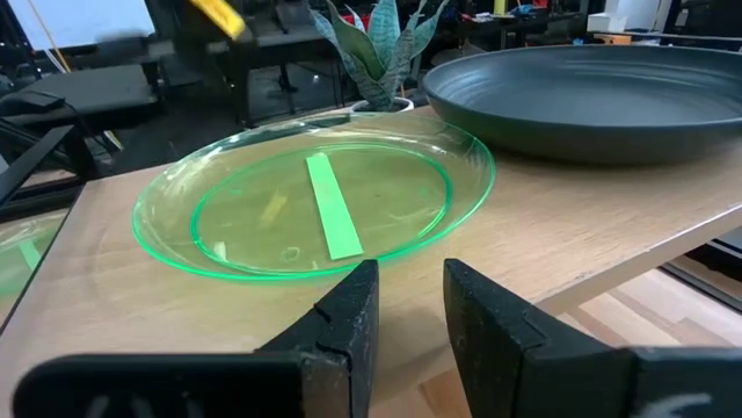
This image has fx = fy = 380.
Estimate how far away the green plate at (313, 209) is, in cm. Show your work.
True size ≈ 16.7 cm
Opposite edges: (134, 232), (493, 160)
Size in pixels = √((493 - 134)² + (232 - 160)²) = 366 px
Distance = focal length · true size / size in pixels = 380 · 16.7 / 366 = 17.3 cm
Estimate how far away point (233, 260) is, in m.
0.149
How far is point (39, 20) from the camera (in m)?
2.252
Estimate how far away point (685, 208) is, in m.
0.150
